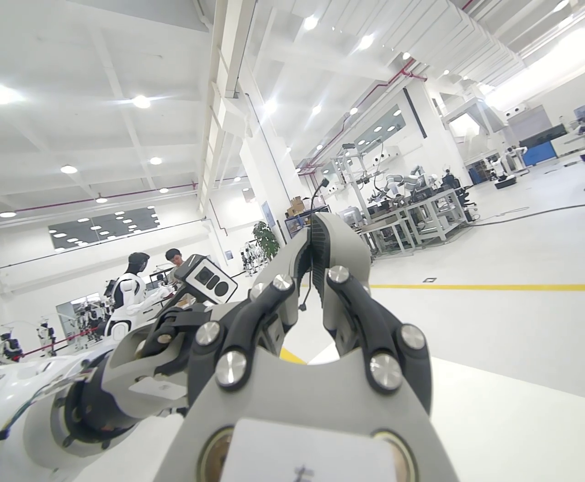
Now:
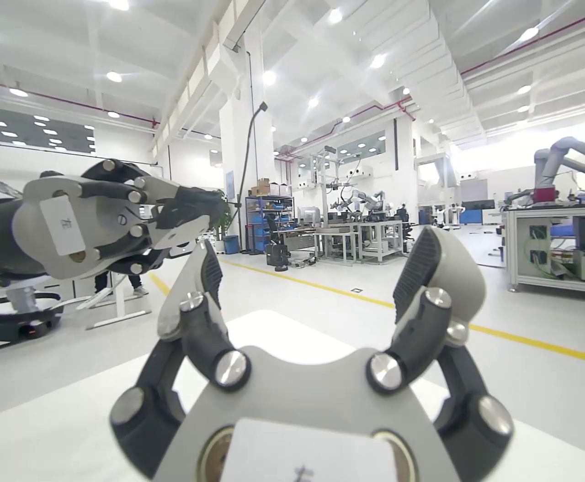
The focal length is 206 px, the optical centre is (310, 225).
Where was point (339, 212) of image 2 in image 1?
[379, 204]
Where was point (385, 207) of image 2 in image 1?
[428, 181]
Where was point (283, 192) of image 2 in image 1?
[316, 203]
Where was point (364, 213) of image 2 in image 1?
[407, 195]
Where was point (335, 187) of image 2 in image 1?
[366, 180]
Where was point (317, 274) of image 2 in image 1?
[379, 273]
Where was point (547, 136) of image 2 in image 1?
out of view
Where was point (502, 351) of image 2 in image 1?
out of view
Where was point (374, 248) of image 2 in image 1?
[431, 228]
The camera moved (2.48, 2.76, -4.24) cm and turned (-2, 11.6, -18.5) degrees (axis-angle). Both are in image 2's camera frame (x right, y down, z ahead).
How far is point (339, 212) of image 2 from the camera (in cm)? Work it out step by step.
Match in image 1: (379, 204)
Lens distortion: small
With the camera's turn undone = (379, 204) rotated by (2, -11.6, 18.5) degrees = (340, 213)
Parallax in x = 340 - 339 = 1 px, too small to triangulate
Estimated depth ≈ 506.3 cm
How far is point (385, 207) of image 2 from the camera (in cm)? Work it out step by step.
Match in image 1: (428, 181)
Lens distortion: small
With the camera's turn undone = (428, 181) rotated by (2, -11.6, 18.5) degrees = (387, 208)
Parallax in x = 387 - 385 = 2 px, too small to triangulate
Estimated depth ≈ 440.7 cm
